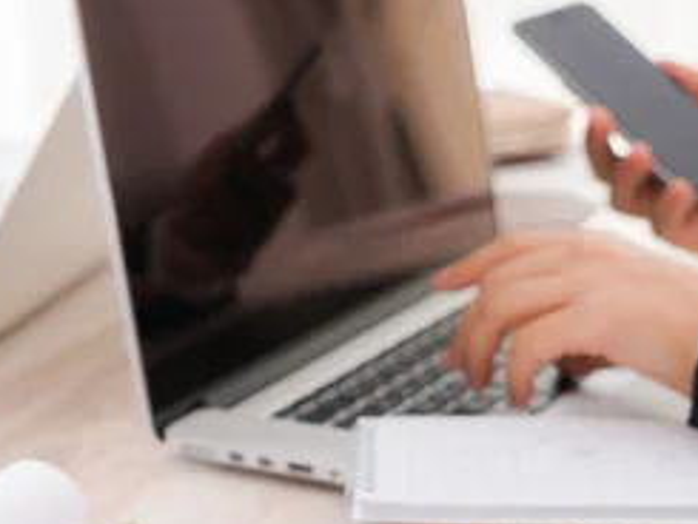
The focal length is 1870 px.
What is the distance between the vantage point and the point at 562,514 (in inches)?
32.4

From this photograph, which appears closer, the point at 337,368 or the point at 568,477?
the point at 568,477

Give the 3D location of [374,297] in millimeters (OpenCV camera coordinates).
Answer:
(15, 21, 1120)

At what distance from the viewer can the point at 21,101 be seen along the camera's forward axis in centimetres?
284

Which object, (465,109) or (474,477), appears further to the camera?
(465,109)

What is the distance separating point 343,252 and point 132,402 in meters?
0.16

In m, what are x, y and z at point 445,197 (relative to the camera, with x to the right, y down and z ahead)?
(0.06, -0.04, 1.20)

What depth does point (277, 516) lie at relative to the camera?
0.86 m

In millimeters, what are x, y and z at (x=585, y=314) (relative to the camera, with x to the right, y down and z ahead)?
(120, 27, 950)

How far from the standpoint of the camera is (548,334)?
95cm

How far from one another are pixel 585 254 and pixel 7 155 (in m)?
0.73

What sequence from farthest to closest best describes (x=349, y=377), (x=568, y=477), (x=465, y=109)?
(x=465, y=109) > (x=349, y=377) > (x=568, y=477)

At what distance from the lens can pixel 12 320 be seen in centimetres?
115

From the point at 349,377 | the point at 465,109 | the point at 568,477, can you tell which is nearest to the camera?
the point at 568,477

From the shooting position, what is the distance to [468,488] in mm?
841

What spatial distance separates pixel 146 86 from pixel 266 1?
4.8 inches

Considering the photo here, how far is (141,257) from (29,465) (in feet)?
0.48

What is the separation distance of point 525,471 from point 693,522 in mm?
84

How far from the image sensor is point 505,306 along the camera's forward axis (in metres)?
0.96

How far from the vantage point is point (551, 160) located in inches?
61.5

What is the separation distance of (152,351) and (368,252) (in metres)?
0.22

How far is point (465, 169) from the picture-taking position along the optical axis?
1226 mm

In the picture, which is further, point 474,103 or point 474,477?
point 474,103
